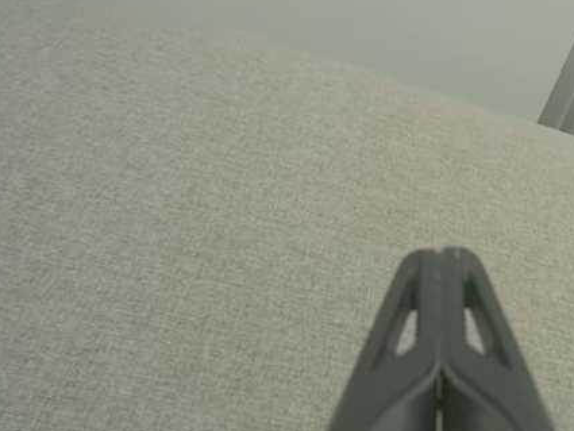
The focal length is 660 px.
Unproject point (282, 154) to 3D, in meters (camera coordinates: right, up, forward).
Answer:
(-0.001, 0.032, 0.352)

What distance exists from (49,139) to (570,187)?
294mm

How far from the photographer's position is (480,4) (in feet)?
2.45

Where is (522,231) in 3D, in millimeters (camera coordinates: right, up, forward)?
(125, -8, 338)

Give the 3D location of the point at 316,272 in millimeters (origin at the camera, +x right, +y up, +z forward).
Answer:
(13, -24, 284)

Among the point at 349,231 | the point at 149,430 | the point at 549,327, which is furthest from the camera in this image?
the point at 349,231

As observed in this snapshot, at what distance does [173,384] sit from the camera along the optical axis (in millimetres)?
231

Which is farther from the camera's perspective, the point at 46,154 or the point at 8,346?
the point at 46,154

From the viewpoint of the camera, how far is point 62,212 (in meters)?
0.29

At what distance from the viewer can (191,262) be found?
27.6 cm

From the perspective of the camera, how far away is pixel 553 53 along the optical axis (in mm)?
756

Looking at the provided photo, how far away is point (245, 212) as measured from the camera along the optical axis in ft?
1.01

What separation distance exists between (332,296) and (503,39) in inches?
23.45

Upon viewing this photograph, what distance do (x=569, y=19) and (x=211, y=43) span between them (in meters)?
0.47

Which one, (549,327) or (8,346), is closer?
(8,346)

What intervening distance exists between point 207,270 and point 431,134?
202 millimetres

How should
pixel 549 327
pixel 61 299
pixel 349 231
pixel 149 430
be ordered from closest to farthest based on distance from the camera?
pixel 149 430
pixel 61 299
pixel 549 327
pixel 349 231

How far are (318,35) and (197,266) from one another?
1.925ft

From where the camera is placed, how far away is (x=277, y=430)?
0.22 metres

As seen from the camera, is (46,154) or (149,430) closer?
(149,430)

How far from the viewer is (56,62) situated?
1.288ft

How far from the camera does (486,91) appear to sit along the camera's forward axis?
0.80 metres

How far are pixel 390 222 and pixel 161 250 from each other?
0.357ft
